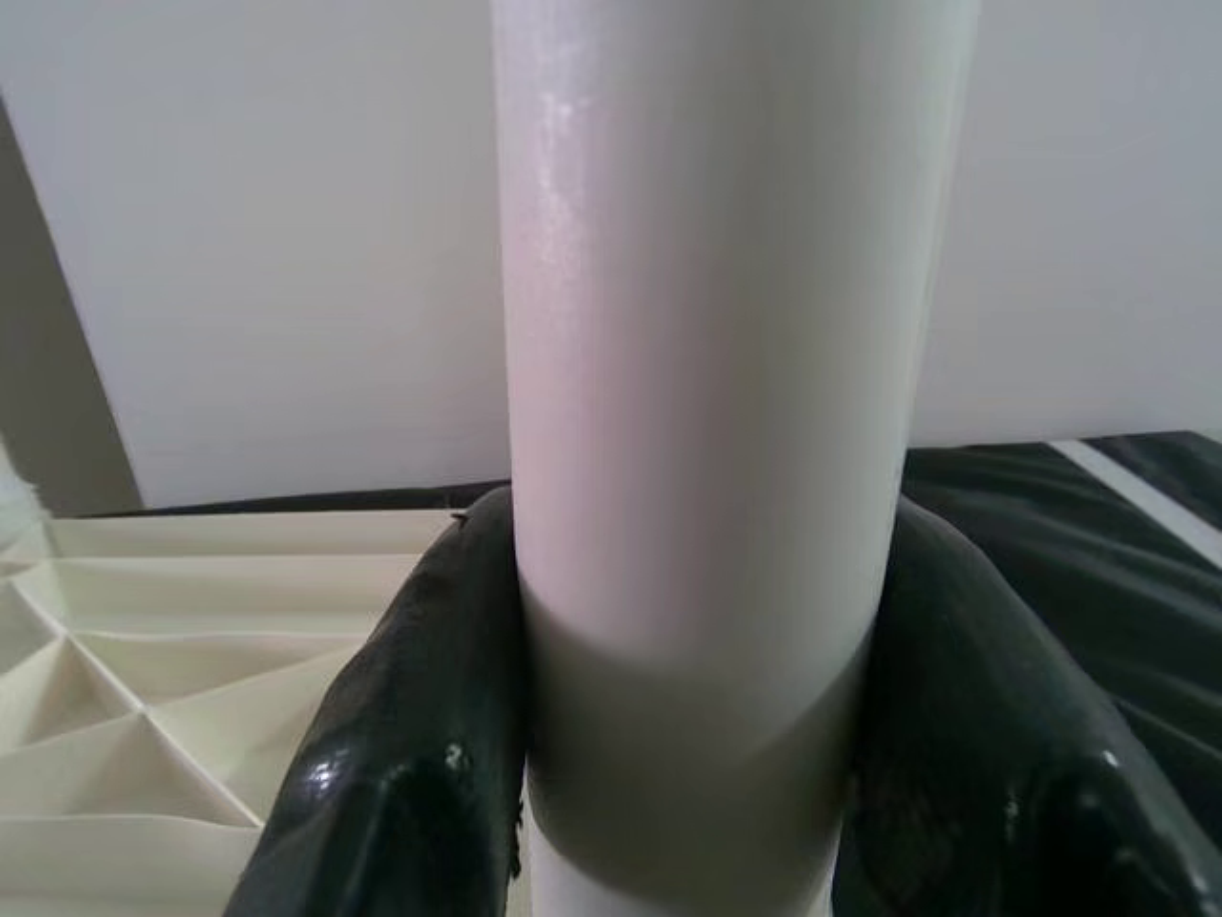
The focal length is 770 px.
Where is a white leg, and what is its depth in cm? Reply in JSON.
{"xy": [722, 167], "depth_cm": 5.3}
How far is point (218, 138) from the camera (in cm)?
46.0
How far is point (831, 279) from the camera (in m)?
0.06
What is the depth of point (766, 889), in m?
0.07
